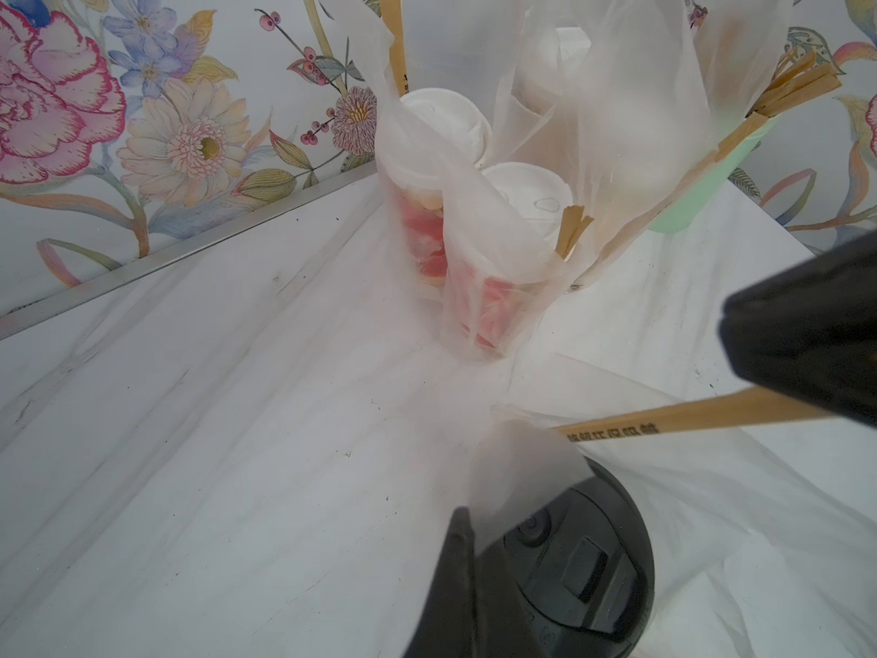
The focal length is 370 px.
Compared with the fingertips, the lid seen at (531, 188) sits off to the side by 3.9 cm to the right.
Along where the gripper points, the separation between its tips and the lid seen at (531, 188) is 19.4 cm.
